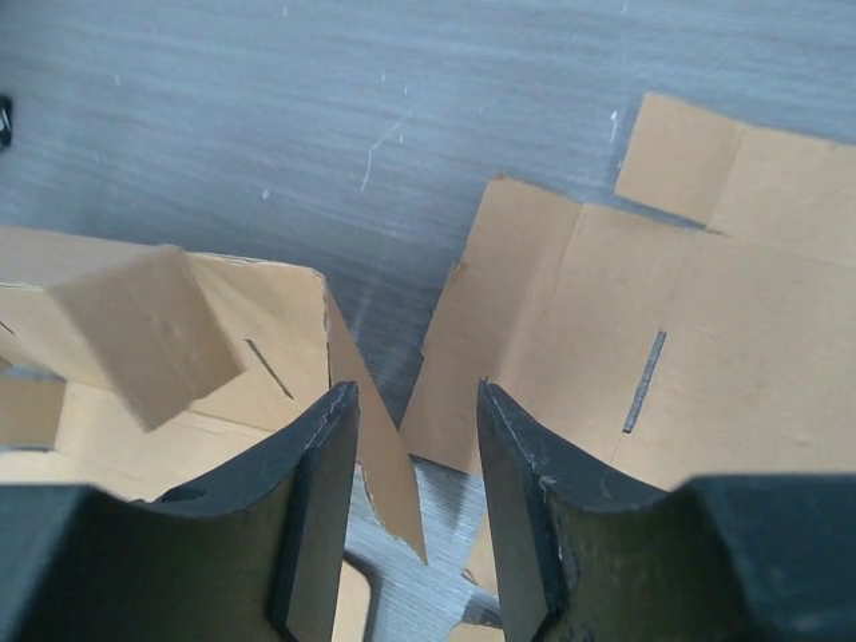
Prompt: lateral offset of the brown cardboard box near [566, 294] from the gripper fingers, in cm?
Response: My estimate is 8.8 centimeters to the right.

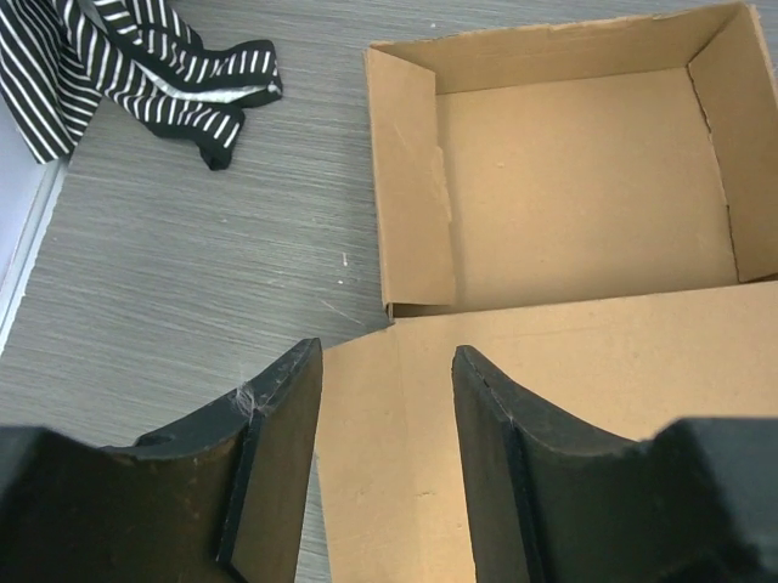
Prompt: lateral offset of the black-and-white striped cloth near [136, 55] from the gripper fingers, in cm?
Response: My estimate is 18.2 centimeters to the left.

